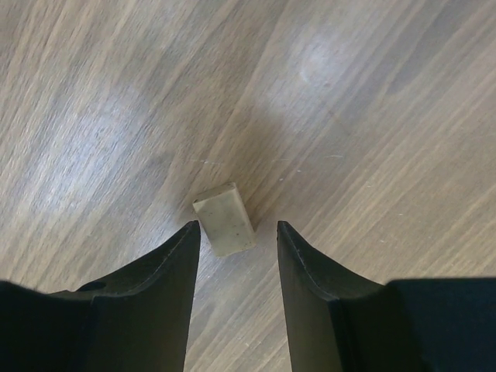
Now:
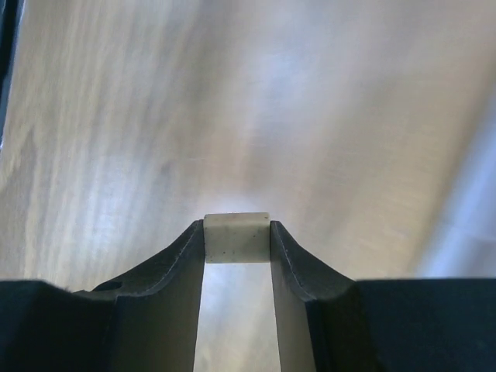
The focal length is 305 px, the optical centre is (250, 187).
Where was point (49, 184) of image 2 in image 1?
out of view
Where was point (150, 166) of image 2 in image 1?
[139, 149]
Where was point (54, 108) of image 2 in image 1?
[16, 17]
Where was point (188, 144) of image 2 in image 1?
[202, 136]
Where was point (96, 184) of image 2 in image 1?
[53, 149]
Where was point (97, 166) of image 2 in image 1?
[61, 124]
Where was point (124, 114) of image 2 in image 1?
[122, 63]
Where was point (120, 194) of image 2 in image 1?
[84, 173]
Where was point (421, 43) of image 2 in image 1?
out of view
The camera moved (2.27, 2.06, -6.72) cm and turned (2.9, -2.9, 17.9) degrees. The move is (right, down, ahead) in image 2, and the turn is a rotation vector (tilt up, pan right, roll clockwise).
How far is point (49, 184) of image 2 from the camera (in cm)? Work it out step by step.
Match in image 1: out of view, so can't triangulate
Depth by eye: about 21.7 cm
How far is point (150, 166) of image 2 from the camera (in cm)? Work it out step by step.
Match in image 1: (139, 149)
Lens distortion: small
Without the rotation = (139, 149) rotated by (-2.9, 2.9, -17.9) degrees = (152, 198)
Parallax in y = 198 - 166 = 32 px
Pixels from centre = 198 - 187 = 11 px
Depth = (focal length * move down - pixels from centre * move ahead) / parallax = (305 * 2.06 - 11 * (-6.72)) / 32 = (628.3 - (-73.92)) / 32 = 702.22 / 32 = 21.9 cm
